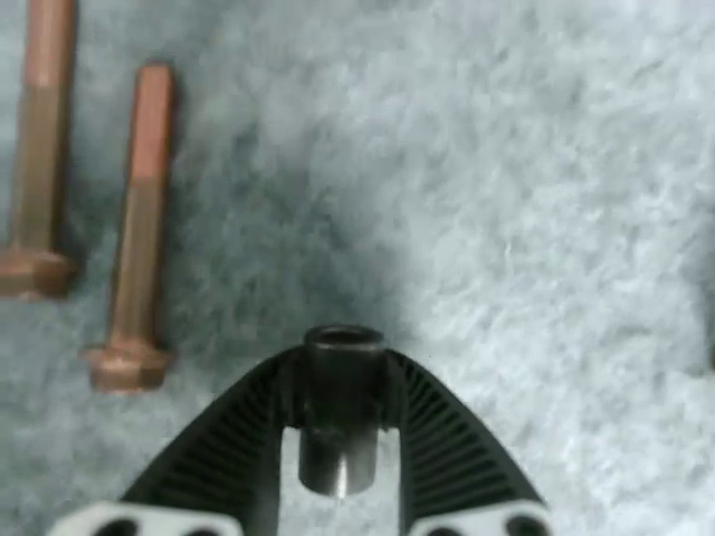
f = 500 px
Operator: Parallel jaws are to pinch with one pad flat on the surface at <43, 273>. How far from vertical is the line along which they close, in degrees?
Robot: 46°
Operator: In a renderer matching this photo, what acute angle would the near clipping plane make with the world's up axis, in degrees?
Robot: 83°
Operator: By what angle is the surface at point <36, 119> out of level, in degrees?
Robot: 4°
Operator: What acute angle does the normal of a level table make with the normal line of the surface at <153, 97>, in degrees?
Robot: 3°
